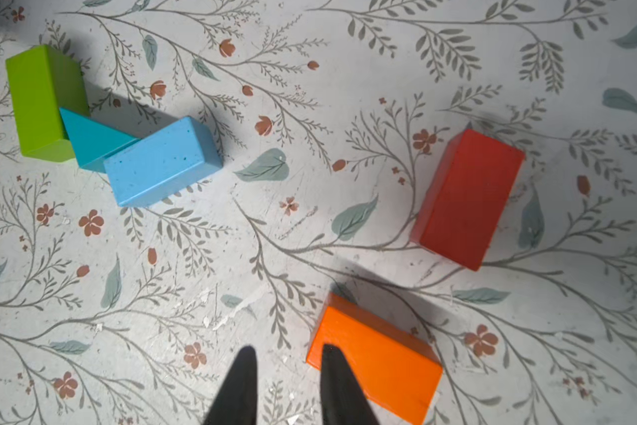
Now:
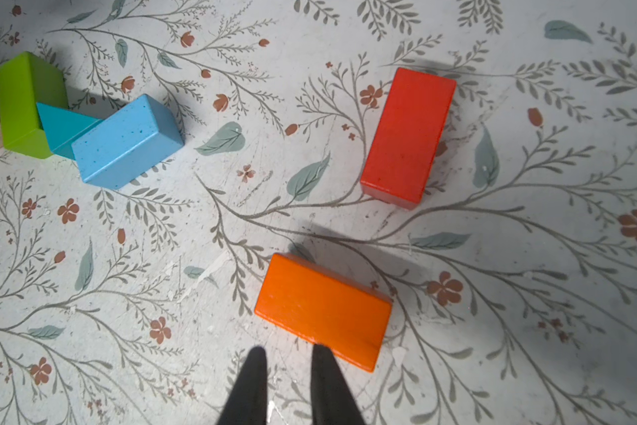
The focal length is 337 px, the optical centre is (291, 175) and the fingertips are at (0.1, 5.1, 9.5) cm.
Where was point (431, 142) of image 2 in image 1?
[495, 210]
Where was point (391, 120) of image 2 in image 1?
[454, 182]
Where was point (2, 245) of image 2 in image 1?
[16, 252]
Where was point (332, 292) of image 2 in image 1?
[387, 351]
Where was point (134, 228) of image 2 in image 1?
[166, 250]
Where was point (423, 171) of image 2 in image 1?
[484, 239]
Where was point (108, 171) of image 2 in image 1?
[146, 195]
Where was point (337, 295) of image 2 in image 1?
[392, 354]
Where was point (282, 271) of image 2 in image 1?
[337, 325]
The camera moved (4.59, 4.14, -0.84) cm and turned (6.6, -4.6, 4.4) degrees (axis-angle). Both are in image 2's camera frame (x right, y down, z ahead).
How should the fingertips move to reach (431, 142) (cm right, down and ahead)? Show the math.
Same point in image 1: (495, 210)
Lens distortion: small
Corrected for the turn = (495, 210) rotated by (-6.6, 4.6, -4.4) degrees = (542, 235)
Disparity in x = 542 − 431 = 111 px
Pixels from centre = 542 − 291 = 251 px
Depth = (focal length × move right − pixels from centre × move ahead) / disparity = (337 × 4.59 − 251 × (-0.84)) / 111 = (1546.83 − (-210.84)) / 111 = 1757.67 / 111 = 15.8 cm
Right of the camera ≈ 6.6 cm
Down from the camera ≈ -1.4 cm
Offset = (right, down, depth) − fingertips = (6.6, -1.4, 15.8) − (0.1, 5.1, 9.5) = (6.5, -6.5, 6.3) cm
Between the fingers? no
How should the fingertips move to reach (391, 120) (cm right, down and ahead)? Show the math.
Same point in image 1: (454, 182)
Lens distortion: small
Corrected for the turn = (454, 182) rotated by (-6.6, 4.6, -4.4) degrees = (492, 208)
Disparity in x = 492 − 391 = 101 px
Pixels from centre = 492 − 291 = 201 px
Depth = (focal length × move right − pixels from centre × move ahead) / disparity = (337 × 4.59 − 201 × (-0.84)) / 101 = (1546.83 − (-168.84)) / 101 = 1715.67 / 101 = 17.0 cm
Right of the camera ≈ 5.0 cm
Down from the camera ≈ -2.6 cm
Offset = (right, down, depth) − fingertips = (5.0, -2.6, 17.0) − (0.1, 5.1, 9.5) = (4.9, -7.7, 7.5) cm
Between the fingers? no
